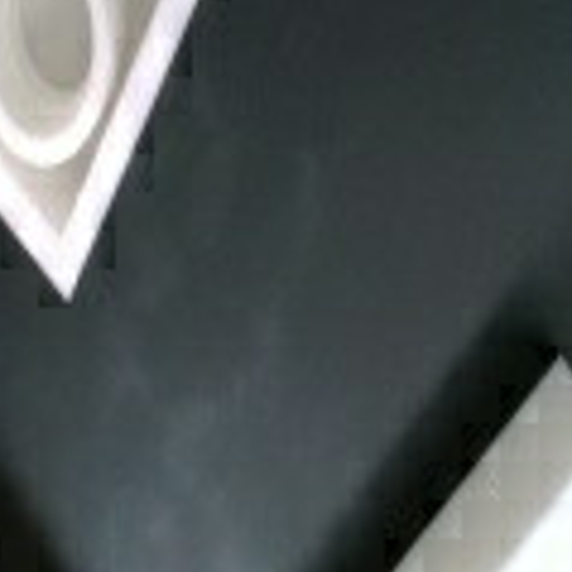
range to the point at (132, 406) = 0.217 m
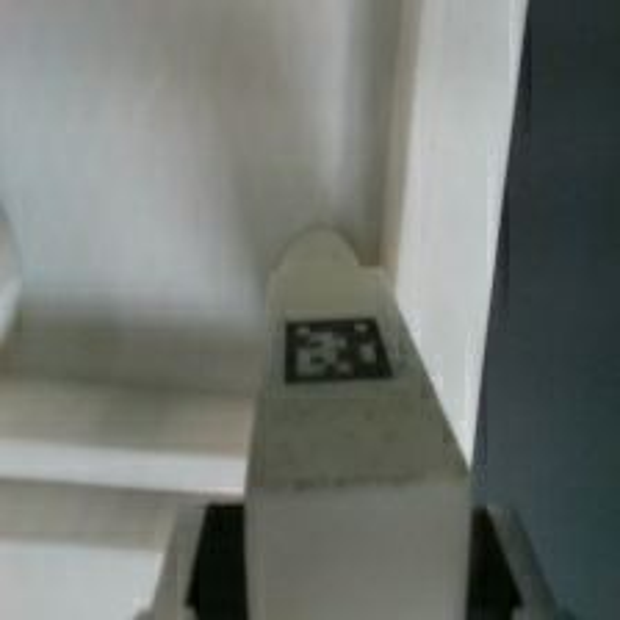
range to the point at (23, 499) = 0.127 m
